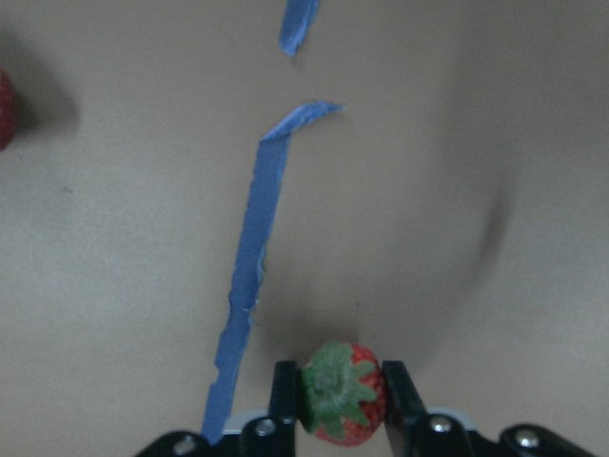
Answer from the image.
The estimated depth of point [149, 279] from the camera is 14.7 cm.
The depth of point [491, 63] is 14.4 cm.
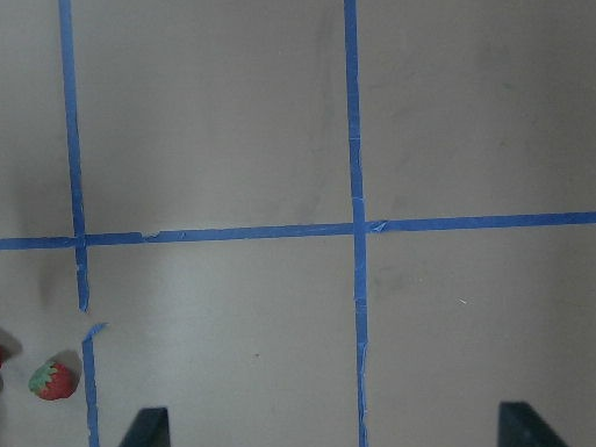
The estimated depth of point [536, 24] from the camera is 45.2 cm.
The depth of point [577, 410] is 47.6 cm.
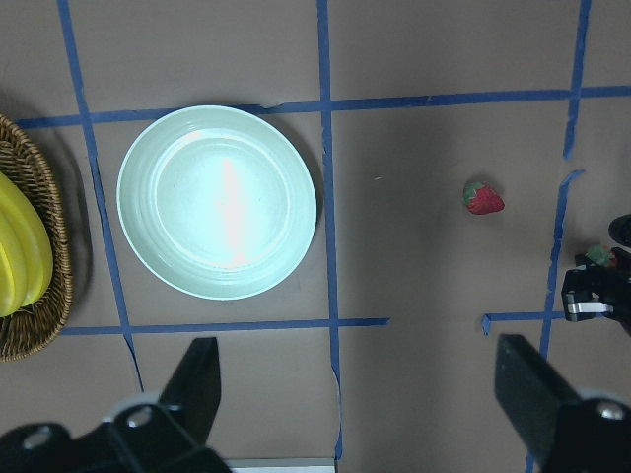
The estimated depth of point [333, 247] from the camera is 49.1 cm.
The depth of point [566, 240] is 48.6 cm.
